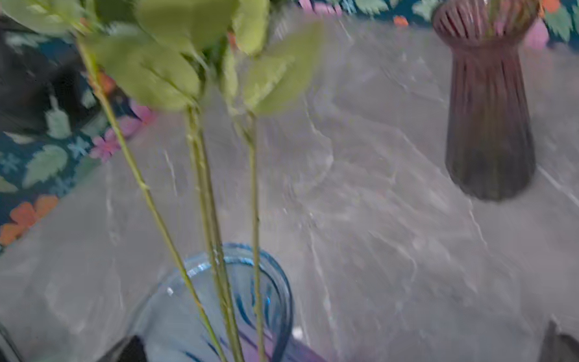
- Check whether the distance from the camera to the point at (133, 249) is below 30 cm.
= No.
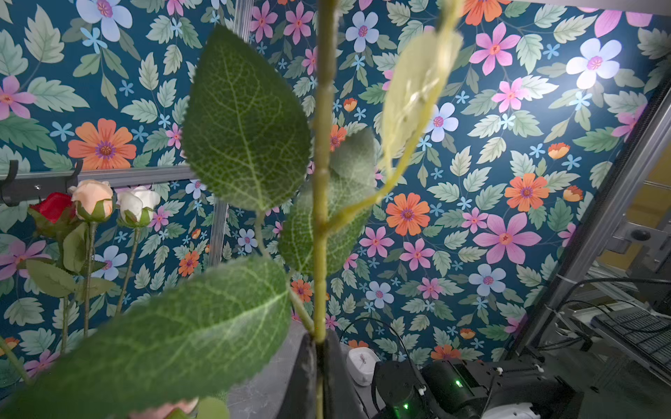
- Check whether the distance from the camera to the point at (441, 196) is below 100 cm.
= Yes.
